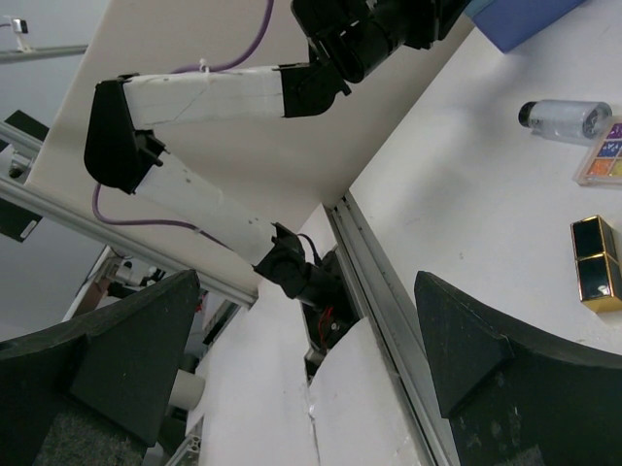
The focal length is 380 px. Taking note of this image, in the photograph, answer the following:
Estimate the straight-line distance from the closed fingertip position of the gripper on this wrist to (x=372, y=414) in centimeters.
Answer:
34.1

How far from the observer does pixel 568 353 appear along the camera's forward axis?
0.222 feet

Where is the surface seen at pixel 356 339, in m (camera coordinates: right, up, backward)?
(0.049, -0.147, -0.515)

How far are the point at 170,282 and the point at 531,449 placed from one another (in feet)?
0.360

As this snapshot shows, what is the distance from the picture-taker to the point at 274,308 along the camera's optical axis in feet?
2.716

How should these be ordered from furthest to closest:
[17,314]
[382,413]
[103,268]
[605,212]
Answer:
1. [17,314]
2. [103,268]
3. [382,413]
4. [605,212]

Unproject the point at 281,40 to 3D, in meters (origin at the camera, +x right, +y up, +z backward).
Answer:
(-0.072, 0.356, -0.709)

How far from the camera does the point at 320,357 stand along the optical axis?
595 millimetres

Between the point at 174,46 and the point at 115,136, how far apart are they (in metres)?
0.325

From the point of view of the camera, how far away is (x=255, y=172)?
0.823 metres

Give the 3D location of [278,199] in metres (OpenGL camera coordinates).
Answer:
(-0.092, 0.069, -0.859)

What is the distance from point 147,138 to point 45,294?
2245 millimetres

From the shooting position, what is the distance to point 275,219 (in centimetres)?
88.0

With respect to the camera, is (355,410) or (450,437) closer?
(450,437)

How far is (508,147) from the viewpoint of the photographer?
0.465 m

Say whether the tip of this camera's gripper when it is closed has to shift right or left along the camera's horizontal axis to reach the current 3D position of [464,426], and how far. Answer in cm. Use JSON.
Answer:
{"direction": "right", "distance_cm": 4.3}

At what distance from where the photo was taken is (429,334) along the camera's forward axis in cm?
12.8

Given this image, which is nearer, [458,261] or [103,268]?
[458,261]

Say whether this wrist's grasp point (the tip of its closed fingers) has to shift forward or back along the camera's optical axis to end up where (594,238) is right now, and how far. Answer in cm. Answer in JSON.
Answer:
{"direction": "forward", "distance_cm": 15.2}

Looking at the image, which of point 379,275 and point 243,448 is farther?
point 243,448

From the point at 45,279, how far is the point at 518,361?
8.614ft

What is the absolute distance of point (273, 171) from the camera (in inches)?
32.57

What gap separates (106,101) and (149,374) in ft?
1.323

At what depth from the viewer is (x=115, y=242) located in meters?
0.792

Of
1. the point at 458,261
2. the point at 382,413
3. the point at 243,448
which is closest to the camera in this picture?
the point at 382,413

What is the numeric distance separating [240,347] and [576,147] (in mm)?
758

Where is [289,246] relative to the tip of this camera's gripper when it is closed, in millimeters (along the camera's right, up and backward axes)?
(-39, -4, -418)
